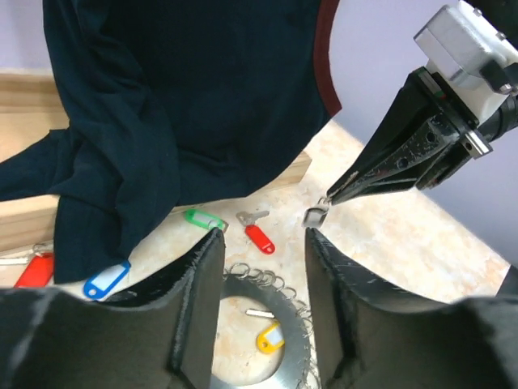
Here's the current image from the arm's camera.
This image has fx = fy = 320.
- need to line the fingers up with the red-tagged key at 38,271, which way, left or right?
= left
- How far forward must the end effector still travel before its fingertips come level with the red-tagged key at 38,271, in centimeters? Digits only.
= 4.5
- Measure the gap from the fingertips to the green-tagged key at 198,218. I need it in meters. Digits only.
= 0.258
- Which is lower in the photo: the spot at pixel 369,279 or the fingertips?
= the spot at pixel 369,279
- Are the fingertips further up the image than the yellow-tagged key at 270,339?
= yes
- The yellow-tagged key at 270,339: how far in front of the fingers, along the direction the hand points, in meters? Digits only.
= 0.010
